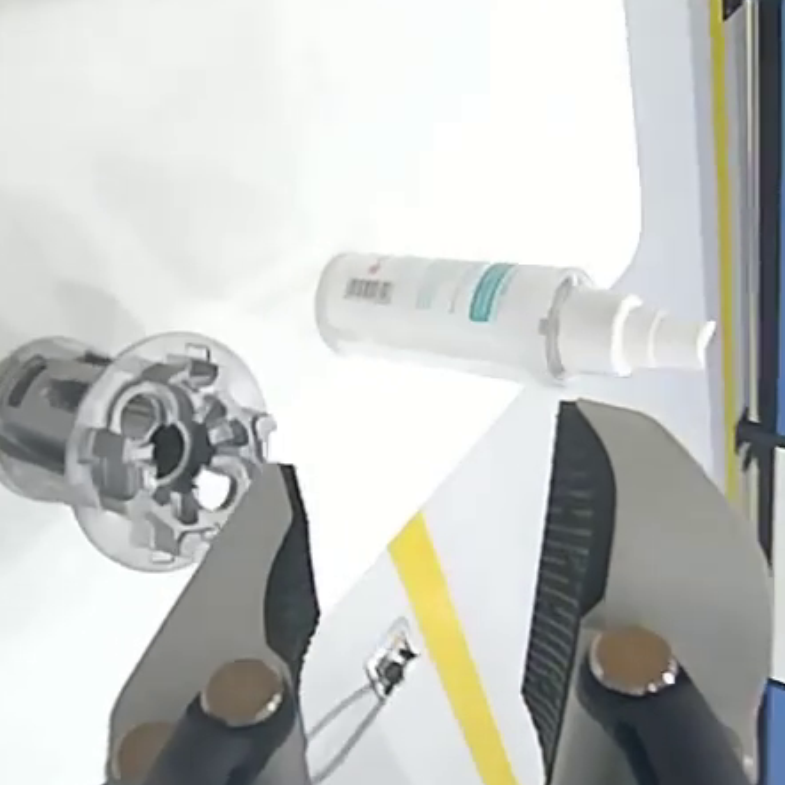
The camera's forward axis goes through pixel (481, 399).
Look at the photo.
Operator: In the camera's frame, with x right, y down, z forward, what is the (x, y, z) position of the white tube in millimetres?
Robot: (-1, -40, 274)
